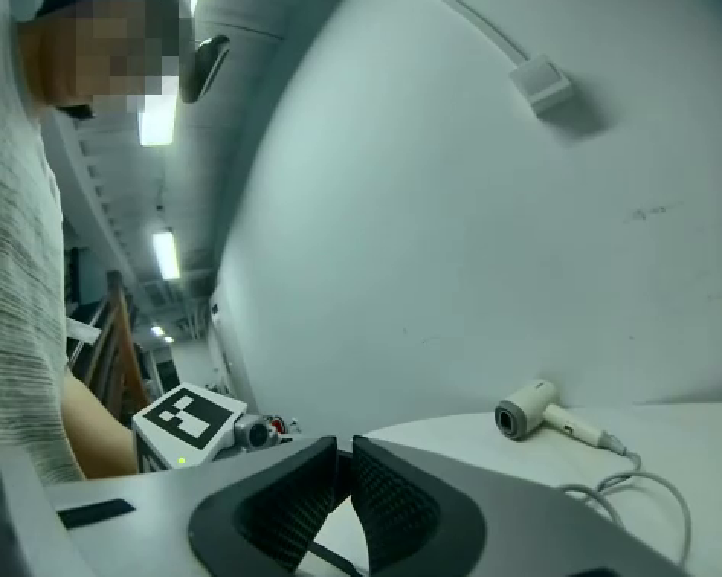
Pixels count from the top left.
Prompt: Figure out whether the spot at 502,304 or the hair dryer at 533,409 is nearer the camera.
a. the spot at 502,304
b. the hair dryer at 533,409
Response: b.

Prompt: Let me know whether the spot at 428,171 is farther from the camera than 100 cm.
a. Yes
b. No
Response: b.

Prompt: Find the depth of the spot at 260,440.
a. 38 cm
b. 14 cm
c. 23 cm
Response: b.

